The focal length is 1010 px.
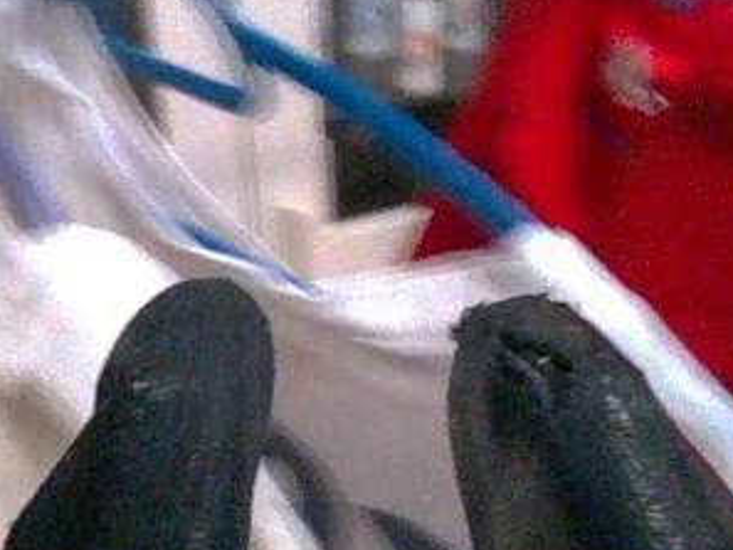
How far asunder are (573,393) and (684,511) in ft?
0.043

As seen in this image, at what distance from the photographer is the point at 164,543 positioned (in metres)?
0.064

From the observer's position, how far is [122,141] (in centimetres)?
27.1

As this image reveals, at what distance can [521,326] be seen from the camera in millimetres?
87

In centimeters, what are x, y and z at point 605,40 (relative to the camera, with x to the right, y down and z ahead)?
(9.0, -8.9, 38.9)

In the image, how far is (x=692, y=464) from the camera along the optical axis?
0.240 feet

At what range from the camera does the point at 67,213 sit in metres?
0.269

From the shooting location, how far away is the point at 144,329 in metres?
0.086

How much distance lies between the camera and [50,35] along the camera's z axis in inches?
10.79

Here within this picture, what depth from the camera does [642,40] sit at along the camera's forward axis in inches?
14.72

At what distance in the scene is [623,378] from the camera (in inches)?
3.14

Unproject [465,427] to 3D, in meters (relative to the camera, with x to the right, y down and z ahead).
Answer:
(0.009, 0.014, 0.094)

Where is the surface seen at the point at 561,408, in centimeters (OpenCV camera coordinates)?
(1.4, 1.0, 7.7)
